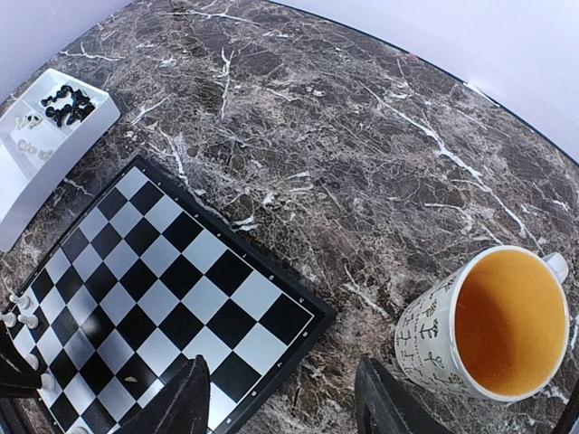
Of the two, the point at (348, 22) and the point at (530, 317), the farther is the point at (348, 22).
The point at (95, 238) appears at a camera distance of 11 inches.
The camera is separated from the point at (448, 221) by 11 inches.
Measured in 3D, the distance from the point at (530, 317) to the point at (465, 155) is 9 inches.
